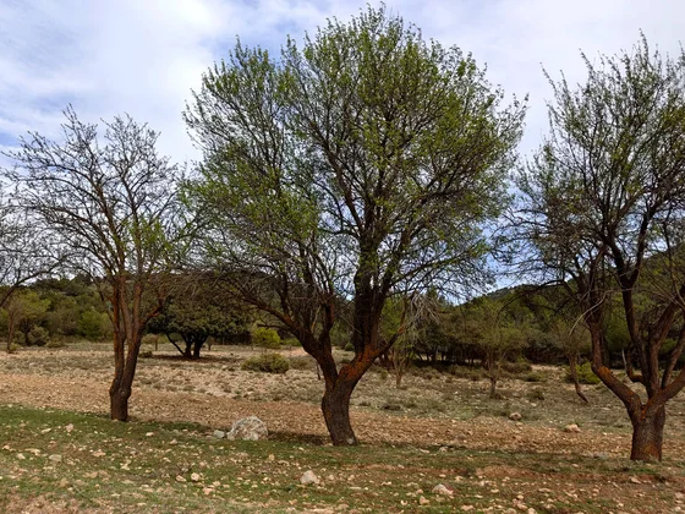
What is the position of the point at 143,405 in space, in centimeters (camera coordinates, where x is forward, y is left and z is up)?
(1856, 697, -521)

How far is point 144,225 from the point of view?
10.8 m

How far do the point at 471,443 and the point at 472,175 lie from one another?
7502 millimetres

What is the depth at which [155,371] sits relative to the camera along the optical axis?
31.7 meters

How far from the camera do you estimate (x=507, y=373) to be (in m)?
41.1

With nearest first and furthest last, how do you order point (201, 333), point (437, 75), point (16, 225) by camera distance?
point (437, 75), point (16, 225), point (201, 333)

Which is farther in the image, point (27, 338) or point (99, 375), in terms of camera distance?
point (27, 338)

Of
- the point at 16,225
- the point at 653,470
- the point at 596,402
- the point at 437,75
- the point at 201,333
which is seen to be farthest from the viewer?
the point at 201,333

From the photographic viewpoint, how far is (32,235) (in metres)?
13.8

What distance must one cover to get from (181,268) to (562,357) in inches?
2094

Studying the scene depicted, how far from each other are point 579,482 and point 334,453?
4.09 m

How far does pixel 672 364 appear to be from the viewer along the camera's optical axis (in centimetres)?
1012

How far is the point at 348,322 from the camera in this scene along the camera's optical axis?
446 inches

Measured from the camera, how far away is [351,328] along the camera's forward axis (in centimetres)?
1179

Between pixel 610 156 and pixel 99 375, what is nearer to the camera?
pixel 610 156

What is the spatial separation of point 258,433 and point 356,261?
16.4ft

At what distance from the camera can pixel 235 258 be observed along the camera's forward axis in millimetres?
9914

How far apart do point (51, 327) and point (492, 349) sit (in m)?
51.9

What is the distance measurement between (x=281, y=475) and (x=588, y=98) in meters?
8.58

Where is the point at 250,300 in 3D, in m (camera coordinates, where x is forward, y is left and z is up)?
(10.78, 1.88, -0.88)

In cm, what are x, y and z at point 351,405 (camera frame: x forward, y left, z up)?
(2124, -36, -593)

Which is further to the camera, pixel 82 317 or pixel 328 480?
pixel 82 317

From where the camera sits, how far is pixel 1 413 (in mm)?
11011
